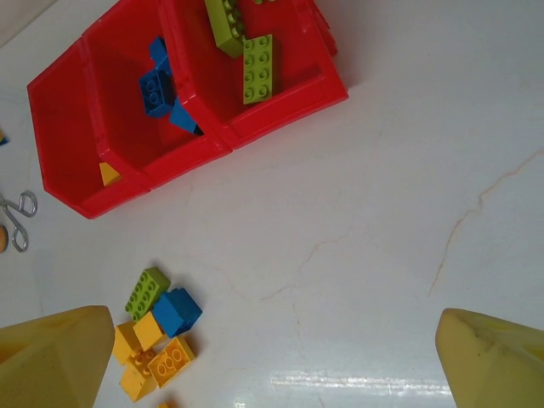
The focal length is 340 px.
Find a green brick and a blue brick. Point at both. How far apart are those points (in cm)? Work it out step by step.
Green brick: pixel (151, 284), depth ~ 39.2 cm
Blue brick: pixel (157, 48), depth ~ 37.3 cm
Offset across the image ~ 27.0 cm
Depth offset = 39.2 - 37.3 = 1.9 cm
Distance = sqrt(offset across the image**2 + depth offset**2) = sqrt(27.0**2 + 1.9**2) = 27.1 cm
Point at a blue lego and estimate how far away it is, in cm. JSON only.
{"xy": [176, 312], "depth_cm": 35.9}
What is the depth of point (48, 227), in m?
0.54
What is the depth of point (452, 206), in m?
0.26
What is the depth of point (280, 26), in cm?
33.2
